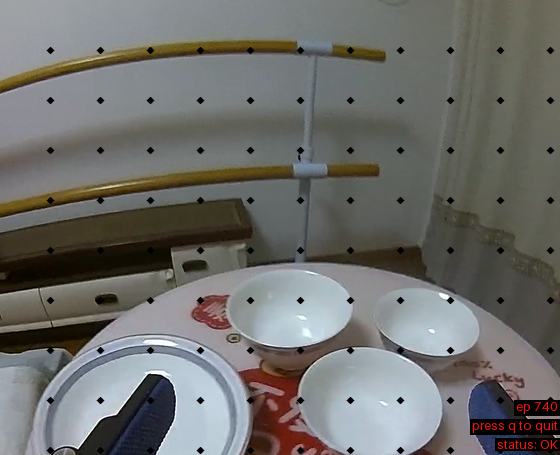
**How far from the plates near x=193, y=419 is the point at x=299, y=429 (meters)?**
It comes to 0.09 metres.

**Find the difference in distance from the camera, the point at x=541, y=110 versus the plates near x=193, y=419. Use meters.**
About 0.80 metres.

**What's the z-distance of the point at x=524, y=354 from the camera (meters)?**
About 0.35 metres.

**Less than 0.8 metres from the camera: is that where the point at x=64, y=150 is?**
No

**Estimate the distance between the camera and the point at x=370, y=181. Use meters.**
Estimated at 1.77 metres.

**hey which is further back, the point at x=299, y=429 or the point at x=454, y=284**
I'd go with the point at x=454, y=284.

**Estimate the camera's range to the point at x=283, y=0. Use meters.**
1.41 metres or so.

